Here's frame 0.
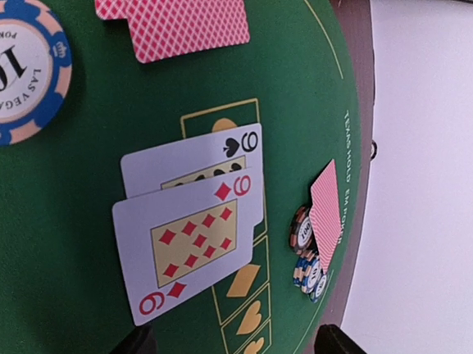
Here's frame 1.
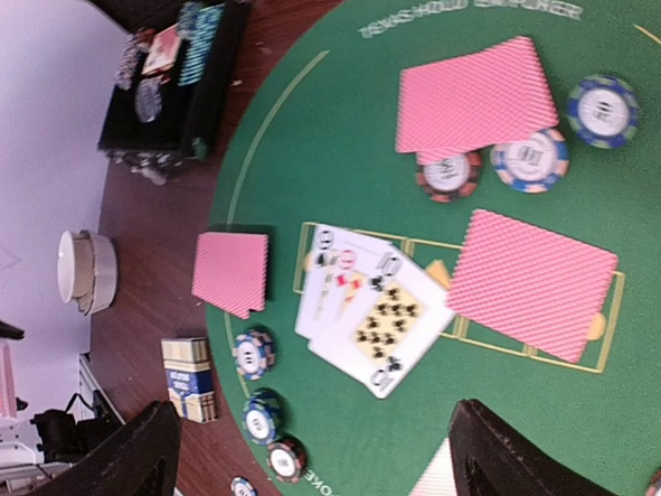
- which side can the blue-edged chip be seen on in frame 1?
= right
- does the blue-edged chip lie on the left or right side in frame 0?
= left
